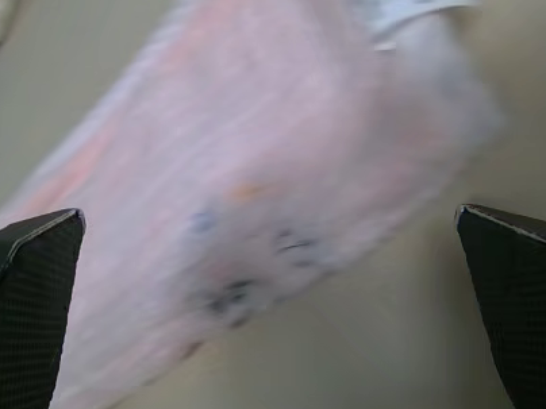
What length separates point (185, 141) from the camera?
0.175 meters

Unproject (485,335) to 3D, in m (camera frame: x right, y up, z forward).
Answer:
(0.037, -0.023, 0.099)

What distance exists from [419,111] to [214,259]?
68 mm

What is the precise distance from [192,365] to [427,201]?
0.083 m

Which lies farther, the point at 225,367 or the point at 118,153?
the point at 118,153

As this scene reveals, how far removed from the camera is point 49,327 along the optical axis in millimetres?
79

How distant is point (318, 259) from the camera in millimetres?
129

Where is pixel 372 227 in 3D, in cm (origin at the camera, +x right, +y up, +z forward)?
(2.2, -0.5, 12.1)

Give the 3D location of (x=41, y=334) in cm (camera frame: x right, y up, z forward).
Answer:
(-3.3, -1.9, 7.5)

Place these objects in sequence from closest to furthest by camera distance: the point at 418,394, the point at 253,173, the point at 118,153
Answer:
the point at 418,394, the point at 253,173, the point at 118,153

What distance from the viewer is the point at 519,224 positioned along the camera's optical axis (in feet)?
0.281

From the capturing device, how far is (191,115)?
178mm

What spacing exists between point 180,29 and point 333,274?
11.7 cm

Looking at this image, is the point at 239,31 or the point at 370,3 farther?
the point at 239,31

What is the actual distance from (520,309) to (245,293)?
0.252 ft

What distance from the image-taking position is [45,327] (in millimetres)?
77

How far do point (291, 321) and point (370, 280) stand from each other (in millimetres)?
24

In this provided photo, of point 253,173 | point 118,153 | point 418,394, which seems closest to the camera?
point 418,394

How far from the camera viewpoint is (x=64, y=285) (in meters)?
0.087

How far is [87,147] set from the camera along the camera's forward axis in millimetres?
232

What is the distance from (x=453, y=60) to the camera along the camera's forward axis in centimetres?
11.2
